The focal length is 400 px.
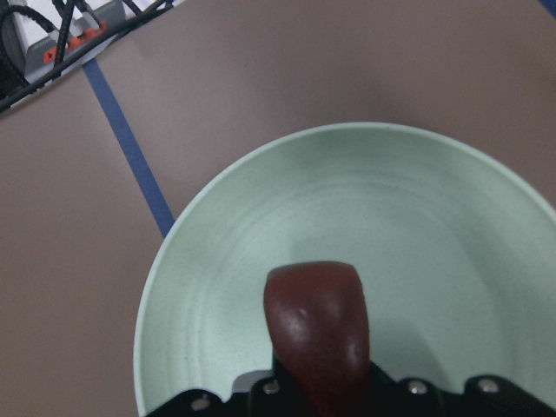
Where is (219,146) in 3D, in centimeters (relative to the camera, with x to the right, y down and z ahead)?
(-3.6, -3.5, 22.9)

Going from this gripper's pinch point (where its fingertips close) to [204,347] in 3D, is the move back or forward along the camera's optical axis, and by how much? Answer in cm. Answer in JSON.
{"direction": "forward", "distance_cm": 3.3}

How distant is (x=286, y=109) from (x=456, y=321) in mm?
141

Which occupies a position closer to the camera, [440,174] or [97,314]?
[440,174]

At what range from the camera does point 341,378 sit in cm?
12.4

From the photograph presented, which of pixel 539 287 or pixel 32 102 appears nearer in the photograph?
pixel 539 287

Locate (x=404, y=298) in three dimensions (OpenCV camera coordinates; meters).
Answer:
(0.059, 0.043, 0.193)

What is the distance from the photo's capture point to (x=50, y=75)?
254mm

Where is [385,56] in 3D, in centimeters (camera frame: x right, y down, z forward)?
(5.8, -8.5, 22.6)

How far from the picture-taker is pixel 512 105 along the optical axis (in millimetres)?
209

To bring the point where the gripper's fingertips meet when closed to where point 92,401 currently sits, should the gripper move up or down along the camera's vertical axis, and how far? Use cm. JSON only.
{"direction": "down", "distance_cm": 4.2}

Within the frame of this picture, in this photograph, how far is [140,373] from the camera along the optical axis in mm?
183

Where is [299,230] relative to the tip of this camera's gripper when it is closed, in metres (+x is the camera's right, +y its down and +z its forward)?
(-0.003, -0.047, 0.044)

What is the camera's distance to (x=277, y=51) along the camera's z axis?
0.237 m

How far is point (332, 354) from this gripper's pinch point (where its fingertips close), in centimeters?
3.7

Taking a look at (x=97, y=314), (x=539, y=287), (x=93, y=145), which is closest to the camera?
(x=539, y=287)

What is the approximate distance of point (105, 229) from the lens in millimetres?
229

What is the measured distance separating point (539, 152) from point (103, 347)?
247mm

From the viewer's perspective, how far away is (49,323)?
22.1cm

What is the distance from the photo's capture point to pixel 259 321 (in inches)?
7.70

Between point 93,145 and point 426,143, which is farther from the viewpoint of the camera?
point 93,145

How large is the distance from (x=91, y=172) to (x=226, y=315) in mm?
120

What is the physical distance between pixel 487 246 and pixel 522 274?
0.062 feet

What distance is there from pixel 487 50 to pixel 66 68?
9.88 inches

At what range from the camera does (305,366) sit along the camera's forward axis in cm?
12.5

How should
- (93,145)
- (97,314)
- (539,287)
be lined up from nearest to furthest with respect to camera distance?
(539,287), (97,314), (93,145)
